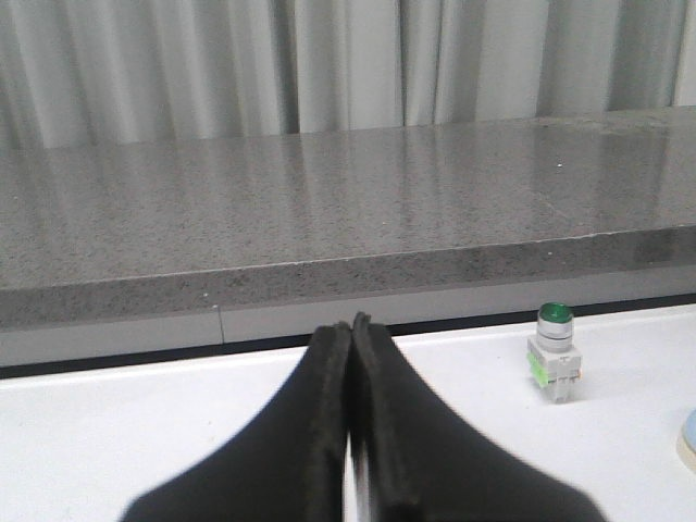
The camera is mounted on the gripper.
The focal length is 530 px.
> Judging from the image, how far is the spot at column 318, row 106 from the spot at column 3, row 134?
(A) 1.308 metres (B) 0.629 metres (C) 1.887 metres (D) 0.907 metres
(B)
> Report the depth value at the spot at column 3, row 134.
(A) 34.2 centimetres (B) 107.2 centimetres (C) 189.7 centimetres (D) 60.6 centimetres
(B)
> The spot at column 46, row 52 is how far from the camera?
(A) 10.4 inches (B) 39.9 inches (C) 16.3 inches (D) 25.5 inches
(B)
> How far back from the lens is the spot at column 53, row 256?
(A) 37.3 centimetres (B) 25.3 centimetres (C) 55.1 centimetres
(C)
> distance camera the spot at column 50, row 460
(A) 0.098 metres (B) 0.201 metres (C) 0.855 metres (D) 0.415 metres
(D)
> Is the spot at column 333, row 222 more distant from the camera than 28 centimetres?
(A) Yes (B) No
(A)
